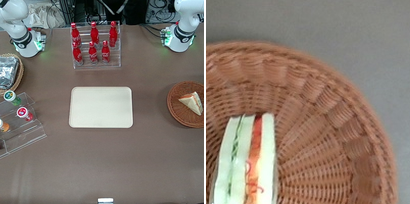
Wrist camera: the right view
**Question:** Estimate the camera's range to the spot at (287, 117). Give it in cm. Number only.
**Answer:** 41.0

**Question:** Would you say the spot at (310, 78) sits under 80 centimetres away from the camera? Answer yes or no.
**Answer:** Yes.

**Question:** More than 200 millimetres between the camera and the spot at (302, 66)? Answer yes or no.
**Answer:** Yes.

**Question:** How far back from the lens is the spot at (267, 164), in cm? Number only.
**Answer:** 35.4

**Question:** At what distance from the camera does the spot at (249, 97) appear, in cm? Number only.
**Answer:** 40.5

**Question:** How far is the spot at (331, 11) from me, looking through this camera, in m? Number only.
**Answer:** 0.422

